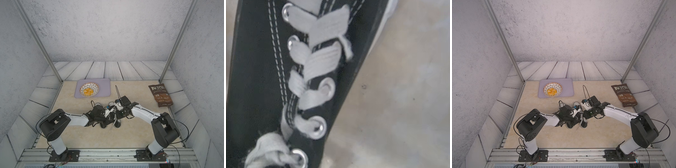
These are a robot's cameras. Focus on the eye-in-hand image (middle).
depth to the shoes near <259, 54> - 4 inches
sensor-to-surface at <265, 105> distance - 4 inches
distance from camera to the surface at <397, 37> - 6 inches
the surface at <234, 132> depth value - 4 inches
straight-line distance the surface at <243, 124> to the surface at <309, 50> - 2 inches
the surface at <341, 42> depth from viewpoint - 4 inches
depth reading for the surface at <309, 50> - 4 inches
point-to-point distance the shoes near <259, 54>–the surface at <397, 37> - 3 inches
